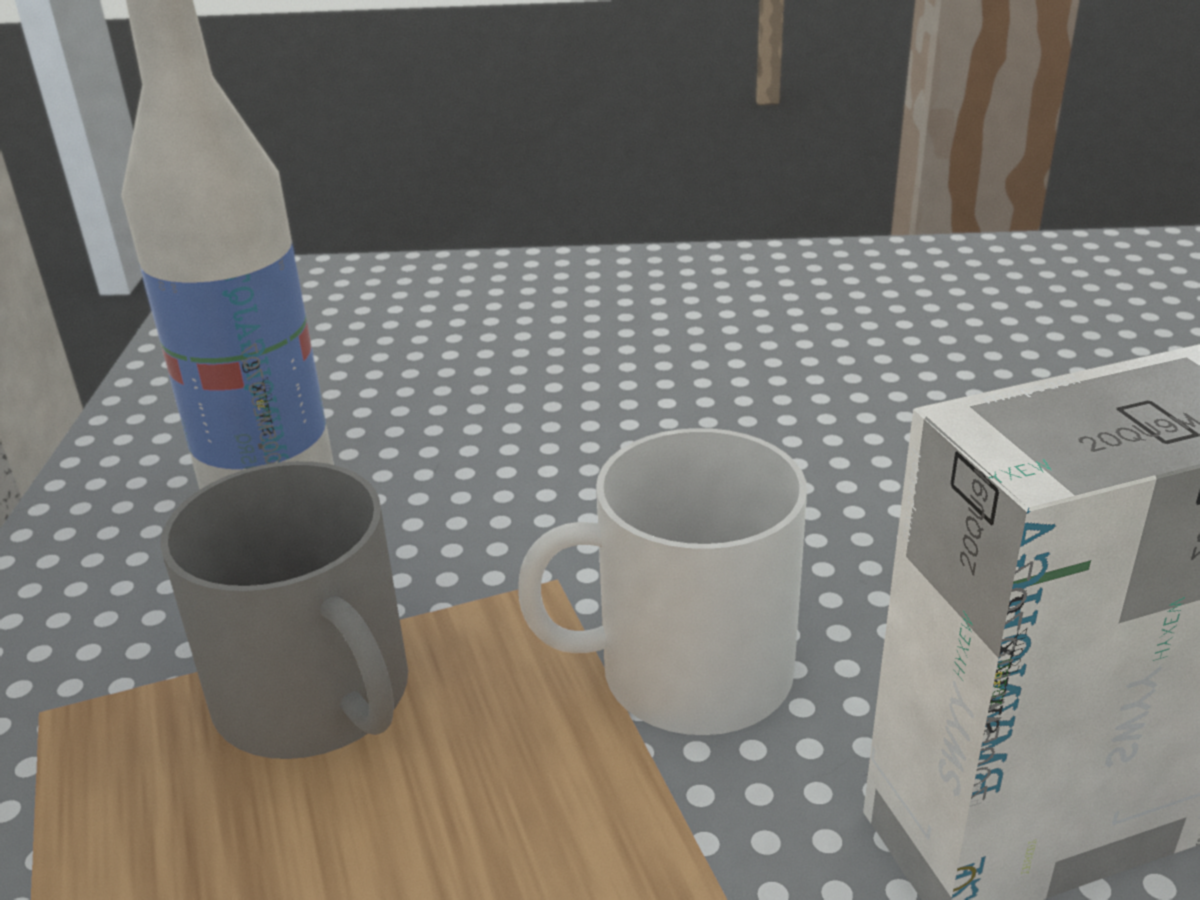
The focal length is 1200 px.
1. Which of these is closer to the viewer: the point at [858, 156] or the mug at [688, 601]?
the mug at [688, 601]
2. Estimate the real-world distance between the point at [543, 239] and the mug at [688, 601]. Roughly is fine.
229 cm
3. Based on this photo, what's the distance between the point at [858, 156] and the point at [244, 399]? Roughly is fine.
270 cm
4. Give the range difference of the point at [244, 399] relative to the point at [691, 701]. Roughly is fine.
11 cm
5. The point at [779, 496] and the point at [1009, 476]: which is further from the camera?
the point at [779, 496]
